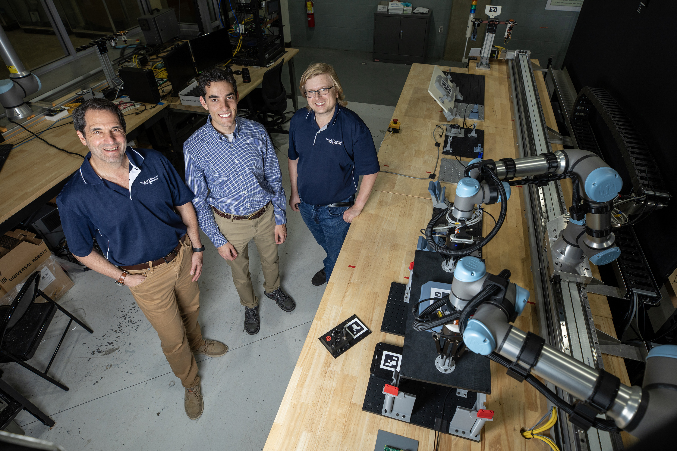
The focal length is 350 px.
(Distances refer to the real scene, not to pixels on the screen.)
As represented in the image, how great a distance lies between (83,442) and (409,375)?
1.97 meters

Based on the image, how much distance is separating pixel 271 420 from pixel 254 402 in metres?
0.15

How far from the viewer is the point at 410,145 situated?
8.92 ft

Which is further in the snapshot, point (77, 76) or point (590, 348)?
point (77, 76)

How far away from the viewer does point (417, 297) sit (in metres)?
1.27

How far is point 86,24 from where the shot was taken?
21.1 ft

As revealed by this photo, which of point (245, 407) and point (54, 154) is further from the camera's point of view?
point (54, 154)

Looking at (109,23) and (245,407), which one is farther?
(109,23)

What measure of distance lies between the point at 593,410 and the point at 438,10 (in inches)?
274

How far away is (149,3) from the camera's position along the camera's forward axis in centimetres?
498

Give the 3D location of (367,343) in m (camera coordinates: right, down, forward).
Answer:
(0.13, 0.50, 1.50)

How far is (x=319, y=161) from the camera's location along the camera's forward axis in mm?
1890

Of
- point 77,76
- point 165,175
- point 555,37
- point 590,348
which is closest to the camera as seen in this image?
point 590,348

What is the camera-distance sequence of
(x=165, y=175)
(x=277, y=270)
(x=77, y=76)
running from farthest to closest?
(x=77, y=76), (x=277, y=270), (x=165, y=175)

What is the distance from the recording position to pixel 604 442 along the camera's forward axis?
3.54ft

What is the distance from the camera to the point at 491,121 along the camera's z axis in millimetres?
3010

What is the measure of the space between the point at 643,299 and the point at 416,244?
42.6 inches

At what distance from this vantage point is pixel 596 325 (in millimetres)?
1562

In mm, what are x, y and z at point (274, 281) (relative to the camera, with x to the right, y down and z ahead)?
(-461, 407, 2529)

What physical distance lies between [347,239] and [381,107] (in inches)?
144

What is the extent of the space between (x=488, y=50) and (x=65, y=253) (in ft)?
15.0

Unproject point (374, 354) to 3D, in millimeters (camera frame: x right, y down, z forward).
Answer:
(147, 530, 1437)

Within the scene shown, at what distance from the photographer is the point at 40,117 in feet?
9.88
